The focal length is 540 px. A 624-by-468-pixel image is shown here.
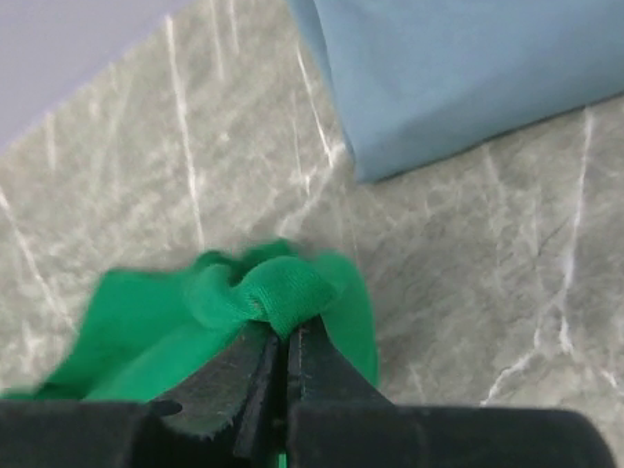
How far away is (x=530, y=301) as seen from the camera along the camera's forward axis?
1.097ft

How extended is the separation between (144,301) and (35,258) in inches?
5.76

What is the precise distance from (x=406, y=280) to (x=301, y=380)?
0.285 m

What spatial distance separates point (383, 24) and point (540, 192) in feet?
0.489

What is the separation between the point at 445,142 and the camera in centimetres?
34.7

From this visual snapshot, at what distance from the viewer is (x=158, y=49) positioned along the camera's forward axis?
1.557 ft

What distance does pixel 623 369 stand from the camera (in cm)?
31.1

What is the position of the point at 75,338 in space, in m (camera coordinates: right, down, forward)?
(-0.189, 0.084, 0.430)

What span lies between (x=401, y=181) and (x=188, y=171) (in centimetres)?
17.7

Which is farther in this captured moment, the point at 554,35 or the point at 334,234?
the point at 334,234

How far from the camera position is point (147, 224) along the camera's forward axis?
453 mm

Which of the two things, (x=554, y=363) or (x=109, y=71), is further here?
(x=109, y=71)

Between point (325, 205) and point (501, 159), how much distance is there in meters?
0.124

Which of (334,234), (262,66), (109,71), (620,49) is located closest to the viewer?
(620,49)

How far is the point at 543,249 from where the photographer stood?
1.102 ft

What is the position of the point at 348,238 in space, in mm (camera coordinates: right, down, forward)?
(26, 3, 385)

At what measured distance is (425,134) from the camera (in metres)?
0.345

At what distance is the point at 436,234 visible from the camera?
0.362 metres

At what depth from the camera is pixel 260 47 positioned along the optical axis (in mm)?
435

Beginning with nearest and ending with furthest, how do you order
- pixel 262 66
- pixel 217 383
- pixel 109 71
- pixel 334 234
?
pixel 217 383, pixel 334 234, pixel 262 66, pixel 109 71

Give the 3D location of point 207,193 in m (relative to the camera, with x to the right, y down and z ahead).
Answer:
(-0.083, -0.032, 0.434)

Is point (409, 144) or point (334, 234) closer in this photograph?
point (409, 144)

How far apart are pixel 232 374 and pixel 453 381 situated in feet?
0.931
